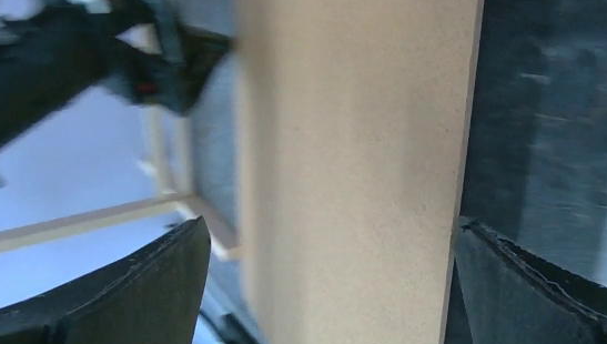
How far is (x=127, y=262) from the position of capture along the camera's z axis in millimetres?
108

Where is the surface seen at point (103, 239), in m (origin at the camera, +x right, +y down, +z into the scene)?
(-0.269, 0.091, 0.666)

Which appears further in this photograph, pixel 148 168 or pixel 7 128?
pixel 148 168

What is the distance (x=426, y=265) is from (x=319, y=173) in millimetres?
105

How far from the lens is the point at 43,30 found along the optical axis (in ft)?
0.992

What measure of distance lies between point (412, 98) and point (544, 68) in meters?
0.071

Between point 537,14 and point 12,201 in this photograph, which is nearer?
point 537,14

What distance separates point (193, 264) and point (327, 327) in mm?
243

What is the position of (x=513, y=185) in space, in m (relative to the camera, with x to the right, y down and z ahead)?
(0.089, 0.006, 0.198)

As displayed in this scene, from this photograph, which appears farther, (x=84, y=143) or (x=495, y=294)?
(x=84, y=143)

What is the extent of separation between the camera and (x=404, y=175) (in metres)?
0.252

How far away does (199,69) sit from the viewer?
1.177 feet

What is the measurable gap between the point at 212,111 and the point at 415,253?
28.4 centimetres

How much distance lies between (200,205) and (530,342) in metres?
0.480

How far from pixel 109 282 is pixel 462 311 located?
0.188 meters

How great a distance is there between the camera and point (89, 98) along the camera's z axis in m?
0.600

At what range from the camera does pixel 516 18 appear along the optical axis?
18.2 centimetres

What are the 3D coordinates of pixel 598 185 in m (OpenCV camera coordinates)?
(0.108, 0.005, 0.168)

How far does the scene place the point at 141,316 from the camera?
0.098m

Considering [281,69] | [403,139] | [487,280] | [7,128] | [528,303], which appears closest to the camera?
[528,303]

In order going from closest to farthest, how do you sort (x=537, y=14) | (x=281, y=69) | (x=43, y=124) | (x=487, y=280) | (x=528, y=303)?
(x=528, y=303), (x=487, y=280), (x=537, y=14), (x=281, y=69), (x=43, y=124)

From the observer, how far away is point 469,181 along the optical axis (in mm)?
217

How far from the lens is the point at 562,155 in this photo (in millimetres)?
177
